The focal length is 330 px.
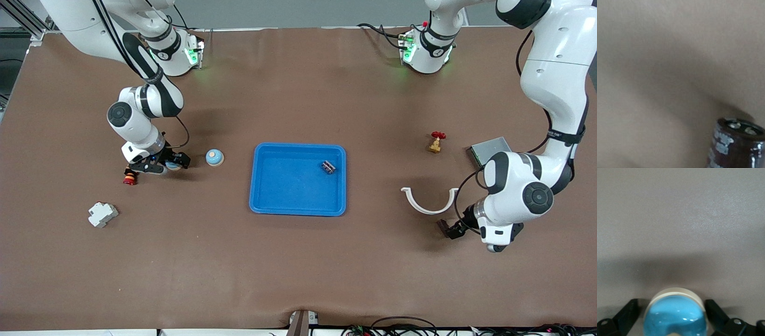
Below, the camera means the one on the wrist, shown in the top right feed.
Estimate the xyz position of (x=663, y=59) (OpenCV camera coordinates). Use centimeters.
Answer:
(-1.0, -1.4, 18.3)

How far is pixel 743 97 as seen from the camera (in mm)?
185

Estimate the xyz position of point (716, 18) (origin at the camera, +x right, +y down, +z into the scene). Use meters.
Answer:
(0.019, -0.035, 0.177)

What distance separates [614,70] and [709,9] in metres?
0.062

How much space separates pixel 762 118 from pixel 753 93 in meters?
0.016

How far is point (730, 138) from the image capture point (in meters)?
0.164

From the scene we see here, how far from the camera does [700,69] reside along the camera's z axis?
0.183 m

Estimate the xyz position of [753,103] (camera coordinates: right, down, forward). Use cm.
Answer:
(4.1, 1.1, 18.6)

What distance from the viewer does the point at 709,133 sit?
191 millimetres

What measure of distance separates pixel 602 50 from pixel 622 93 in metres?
0.026

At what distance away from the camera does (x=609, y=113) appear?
19.1cm

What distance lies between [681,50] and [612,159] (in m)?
0.075

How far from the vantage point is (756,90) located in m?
0.184

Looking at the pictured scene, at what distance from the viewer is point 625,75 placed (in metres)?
0.186

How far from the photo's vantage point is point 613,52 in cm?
18.3

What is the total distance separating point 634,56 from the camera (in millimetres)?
183
